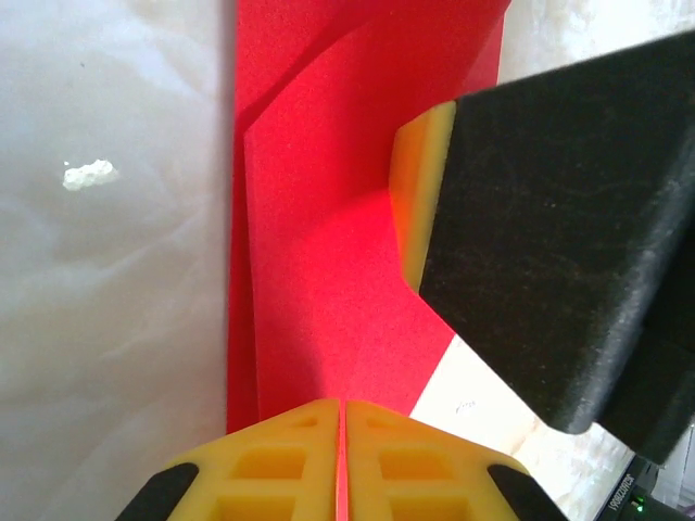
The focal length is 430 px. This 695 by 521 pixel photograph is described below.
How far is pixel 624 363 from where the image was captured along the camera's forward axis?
0.051 meters

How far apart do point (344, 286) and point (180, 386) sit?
0.146ft

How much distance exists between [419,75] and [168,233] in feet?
0.247

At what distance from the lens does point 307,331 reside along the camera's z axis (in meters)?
0.103

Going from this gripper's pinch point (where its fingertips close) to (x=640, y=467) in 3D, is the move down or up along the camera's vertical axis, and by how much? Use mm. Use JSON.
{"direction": "down", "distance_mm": 139}

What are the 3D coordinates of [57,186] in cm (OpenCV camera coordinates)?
(-4.4, -1.2, 6.6)

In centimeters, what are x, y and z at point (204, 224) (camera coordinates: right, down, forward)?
(-2.6, -0.8, 8.2)

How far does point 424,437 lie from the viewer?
7.2 centimetres

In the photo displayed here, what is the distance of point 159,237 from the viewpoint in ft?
0.254

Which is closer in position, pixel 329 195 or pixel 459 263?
pixel 459 263

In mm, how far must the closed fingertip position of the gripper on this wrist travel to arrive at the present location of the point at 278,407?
17

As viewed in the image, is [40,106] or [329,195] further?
[329,195]

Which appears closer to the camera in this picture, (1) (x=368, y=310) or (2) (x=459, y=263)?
(2) (x=459, y=263)

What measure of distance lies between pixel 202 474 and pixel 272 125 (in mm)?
64

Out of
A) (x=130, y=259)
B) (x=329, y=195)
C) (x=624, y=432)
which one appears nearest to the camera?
(x=624, y=432)

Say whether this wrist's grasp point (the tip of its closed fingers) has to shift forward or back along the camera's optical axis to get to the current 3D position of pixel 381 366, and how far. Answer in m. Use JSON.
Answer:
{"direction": "forward", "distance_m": 0.030}

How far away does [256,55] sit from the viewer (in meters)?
0.081

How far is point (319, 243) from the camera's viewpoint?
0.329ft

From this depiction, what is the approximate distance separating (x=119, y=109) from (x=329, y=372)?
0.247 ft

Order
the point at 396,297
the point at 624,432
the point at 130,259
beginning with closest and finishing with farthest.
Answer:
the point at 624,432 < the point at 130,259 < the point at 396,297

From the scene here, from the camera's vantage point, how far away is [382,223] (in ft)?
0.369

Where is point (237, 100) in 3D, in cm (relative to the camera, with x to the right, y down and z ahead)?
(-2.0, -3.1, 8.1)

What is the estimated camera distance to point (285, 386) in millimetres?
101

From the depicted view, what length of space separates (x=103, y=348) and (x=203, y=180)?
3.5 cm

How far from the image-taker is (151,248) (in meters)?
0.077

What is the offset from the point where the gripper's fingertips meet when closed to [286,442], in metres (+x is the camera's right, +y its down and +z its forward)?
(-0.010, -0.004, -0.023)
